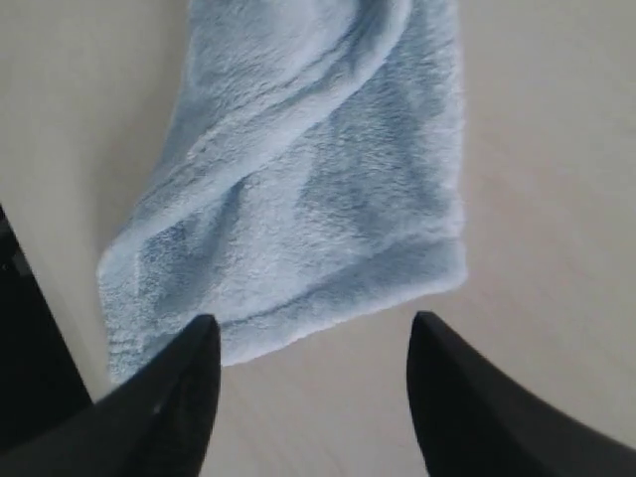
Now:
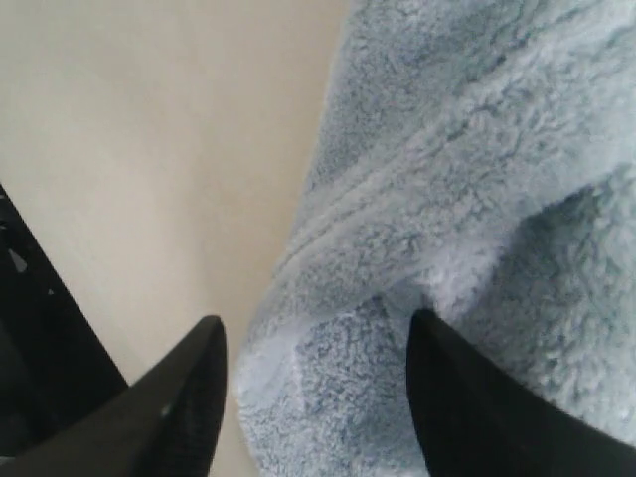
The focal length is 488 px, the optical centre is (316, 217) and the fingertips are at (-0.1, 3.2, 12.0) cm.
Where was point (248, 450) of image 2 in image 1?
[101, 310]
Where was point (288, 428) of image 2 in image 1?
[126, 300]
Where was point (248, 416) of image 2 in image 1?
[104, 290]
